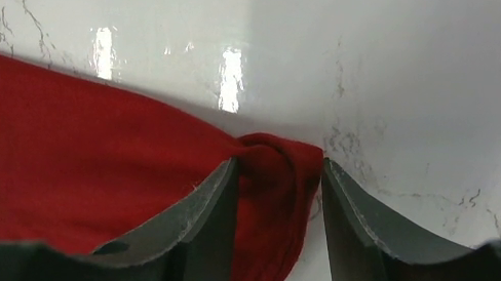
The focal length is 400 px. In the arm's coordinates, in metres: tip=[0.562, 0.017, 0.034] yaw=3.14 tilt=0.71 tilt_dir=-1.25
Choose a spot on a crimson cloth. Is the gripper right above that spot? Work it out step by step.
Crimson cloth: pixel (71, 160)
Spot straight below the gripper: (287, 161)
Offset right in the image ≈ -0.108 m
Offset up in the image ≈ -0.009 m
Image right, in the arm's axes = (cos(yaw), sin(yaw)) = (cos(3.14), sin(3.14)) = (-1.000, 0.002)
Image up, in the arm's axes = (-sin(yaw), cos(yaw)) = (-0.002, -1.000)
Move = offset right × image right + offset up × image up = -0.108 × (-1.000, 0.002) + (-0.009) × (-0.002, -1.000) = (0.108, 0.009) m
Goal = tip + move = (0.562, 0.017) + (0.108, 0.009) = (0.670, 0.026) m
Distance to move = √(0.108² + 0.009²) = 0.108 m
Lined up (within 0.02 m)? 0.108 ≥ 0.02, so no
